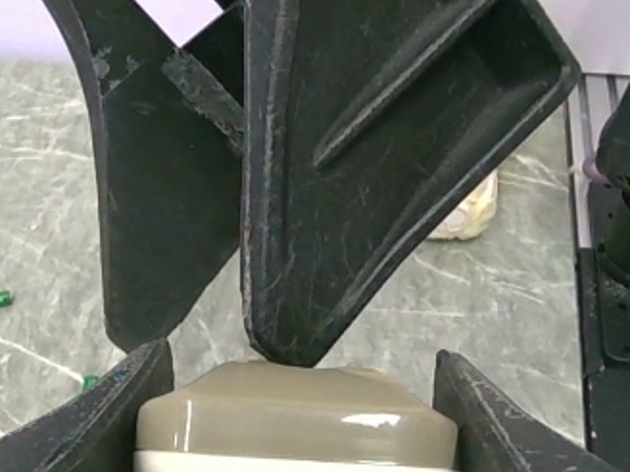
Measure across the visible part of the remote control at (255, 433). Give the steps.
Real size ≈ 4.6 cm
Opposite edges: (136, 426), (458, 445)
Size in the image = √((458 − 136)² + (445 − 426)²) = 323 px
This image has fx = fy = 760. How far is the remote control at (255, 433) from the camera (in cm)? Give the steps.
Depth = focal length × real size / size in the image = 760 × 4.6 / 323 = 10.8 cm
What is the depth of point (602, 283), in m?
0.545
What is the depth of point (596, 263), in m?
0.562
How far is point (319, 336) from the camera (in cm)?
13.2
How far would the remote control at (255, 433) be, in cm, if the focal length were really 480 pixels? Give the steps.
Depth = focal length × real size / size in the image = 480 × 4.6 / 323 = 6.8 cm
